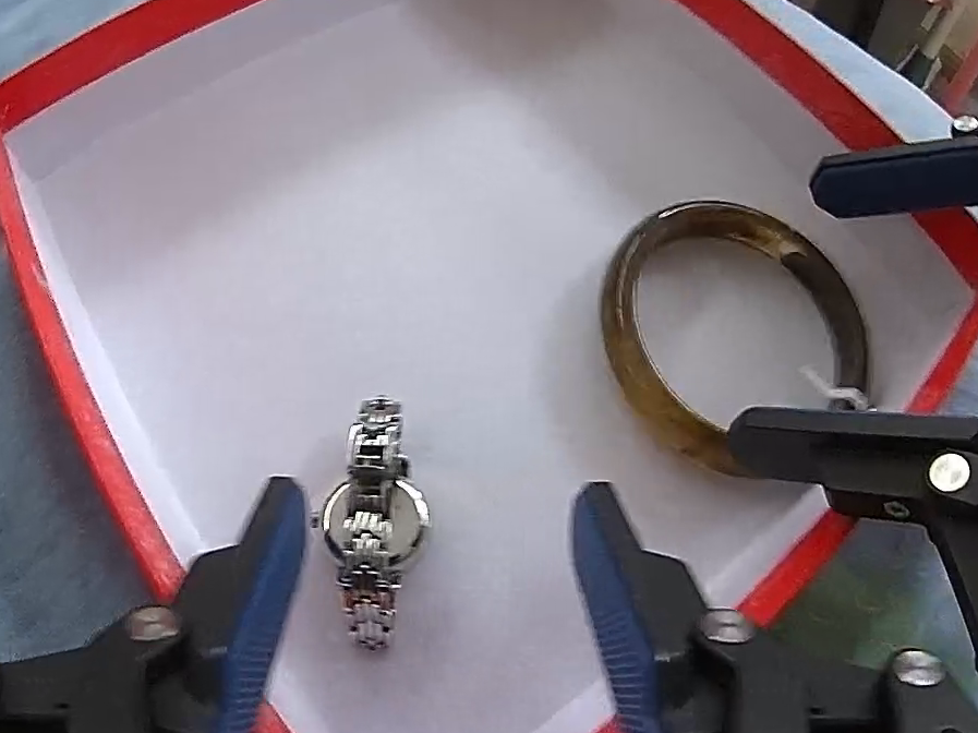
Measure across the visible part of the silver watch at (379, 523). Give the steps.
Physical size ≈ 2.1 cm
Opposite edges: (323, 505), (424, 539)
Size in pixels = √((424 - 323)² + (539 - 505)²) = 107 px
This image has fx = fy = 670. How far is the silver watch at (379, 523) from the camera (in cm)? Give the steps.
Depth = focal length × physical size / size in pixels = 670 × 2.1 / 107 = 13.1 cm
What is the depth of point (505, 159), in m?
0.18
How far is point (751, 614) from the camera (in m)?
0.10
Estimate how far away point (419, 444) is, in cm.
14.4
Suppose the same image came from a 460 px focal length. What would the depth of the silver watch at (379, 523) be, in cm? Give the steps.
Depth = focal length × physical size / size in pixels = 460 × 2.1 / 107 = 9.0 cm
